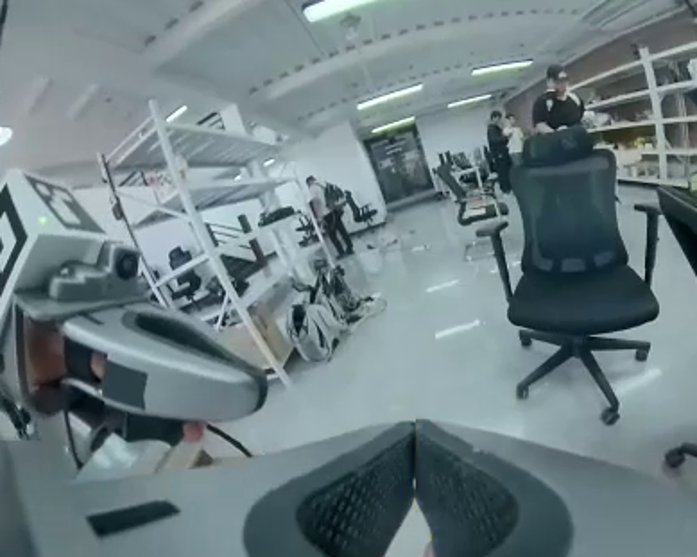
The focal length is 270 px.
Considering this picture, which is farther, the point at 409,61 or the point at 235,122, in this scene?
the point at 409,61

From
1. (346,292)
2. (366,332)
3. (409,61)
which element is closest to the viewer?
(366,332)

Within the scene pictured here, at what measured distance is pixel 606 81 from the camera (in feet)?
9.334

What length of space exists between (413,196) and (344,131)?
222.4cm

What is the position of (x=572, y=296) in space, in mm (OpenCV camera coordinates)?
(804, 57, 773)

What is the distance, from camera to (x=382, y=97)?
4.641 m

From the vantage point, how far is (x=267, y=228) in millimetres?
2407

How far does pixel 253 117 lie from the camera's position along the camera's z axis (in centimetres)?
389.3

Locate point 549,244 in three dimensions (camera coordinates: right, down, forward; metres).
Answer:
(0.949, -0.181, 1.075)

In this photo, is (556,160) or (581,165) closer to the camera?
(581,165)

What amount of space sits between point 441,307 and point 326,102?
196.34 inches

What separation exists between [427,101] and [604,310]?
6.589 meters

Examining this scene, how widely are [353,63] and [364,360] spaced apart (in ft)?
12.845

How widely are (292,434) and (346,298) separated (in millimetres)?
1508

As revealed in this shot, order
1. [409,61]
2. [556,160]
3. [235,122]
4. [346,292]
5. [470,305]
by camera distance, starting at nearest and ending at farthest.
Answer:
1. [556,160]
2. [470,305]
3. [346,292]
4. [235,122]
5. [409,61]

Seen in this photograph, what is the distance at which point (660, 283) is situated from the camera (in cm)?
105.7

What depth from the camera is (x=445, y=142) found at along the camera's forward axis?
5703 millimetres

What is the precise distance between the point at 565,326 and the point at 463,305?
1.289m

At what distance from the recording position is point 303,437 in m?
1.380

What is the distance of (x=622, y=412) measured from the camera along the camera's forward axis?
64.1cm

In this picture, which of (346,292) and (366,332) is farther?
(346,292)

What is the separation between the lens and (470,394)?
3.764 feet

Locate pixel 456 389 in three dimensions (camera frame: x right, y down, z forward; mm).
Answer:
(525, 564, 1226)
